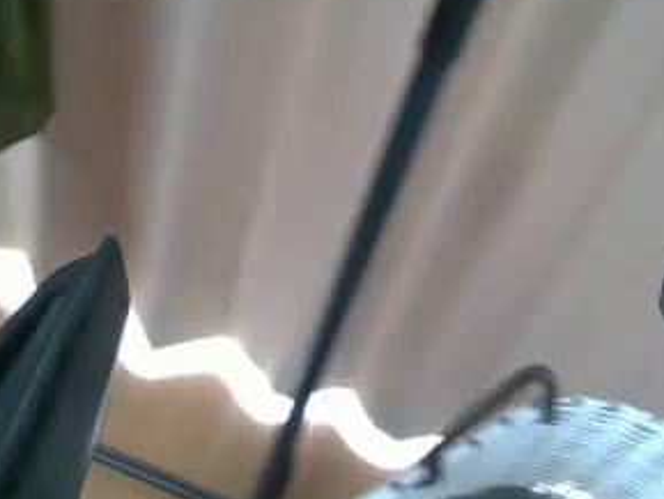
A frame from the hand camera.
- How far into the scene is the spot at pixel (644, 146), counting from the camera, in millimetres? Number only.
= 674
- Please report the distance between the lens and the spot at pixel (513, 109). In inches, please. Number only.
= 26.8
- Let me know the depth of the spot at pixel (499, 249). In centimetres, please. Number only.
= 78.6
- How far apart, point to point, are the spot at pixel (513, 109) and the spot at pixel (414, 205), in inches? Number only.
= 5.8
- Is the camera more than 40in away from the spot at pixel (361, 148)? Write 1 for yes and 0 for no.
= 0
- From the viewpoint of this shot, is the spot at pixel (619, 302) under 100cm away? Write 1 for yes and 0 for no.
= 1
